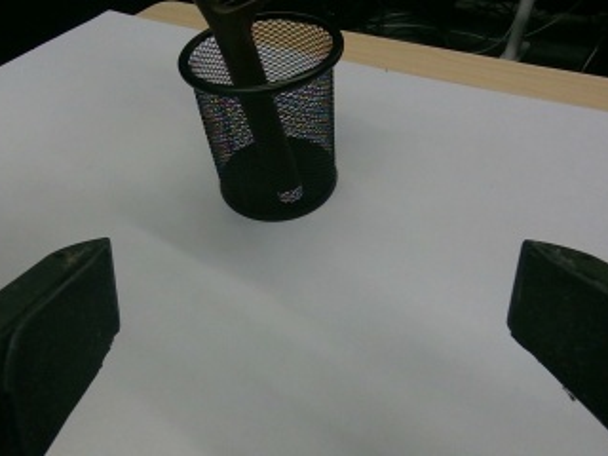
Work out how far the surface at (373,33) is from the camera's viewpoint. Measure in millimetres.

That's 1695 mm.

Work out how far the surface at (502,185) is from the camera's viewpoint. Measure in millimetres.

That's 277 mm.

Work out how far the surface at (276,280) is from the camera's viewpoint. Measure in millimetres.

That's 238 mm.

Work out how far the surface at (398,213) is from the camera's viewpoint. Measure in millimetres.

That's 266 mm.

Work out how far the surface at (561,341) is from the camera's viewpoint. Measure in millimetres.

That's 80 mm.

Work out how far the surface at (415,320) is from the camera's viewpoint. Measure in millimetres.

That's 217 mm.

